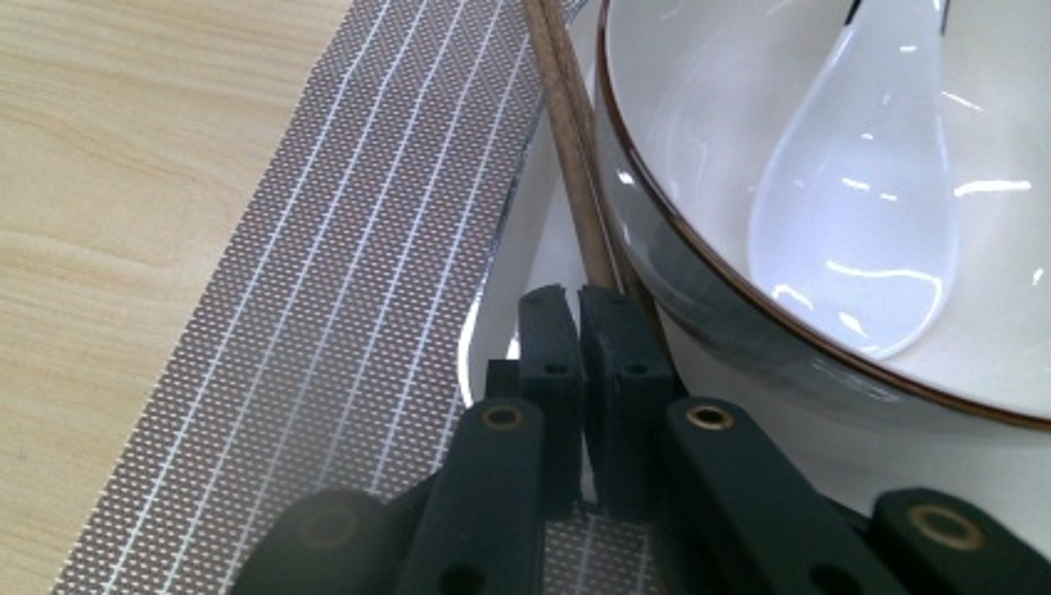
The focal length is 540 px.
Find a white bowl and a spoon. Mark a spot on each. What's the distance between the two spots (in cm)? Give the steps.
White bowl: at (695, 137), depth ≈ 13.0 cm
Spoon: at (871, 174), depth ≈ 11.3 cm
Difference across the image ≈ 3.4 cm
Depth difference = 13.0 − 11.3 = 1.7 cm
Total distance = √(difference across the image² + depth difference²) = √(3.4² + 1.7²) = 3.8 cm
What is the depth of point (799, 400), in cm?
8.2
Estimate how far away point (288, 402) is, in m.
0.136
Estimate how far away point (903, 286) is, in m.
0.113
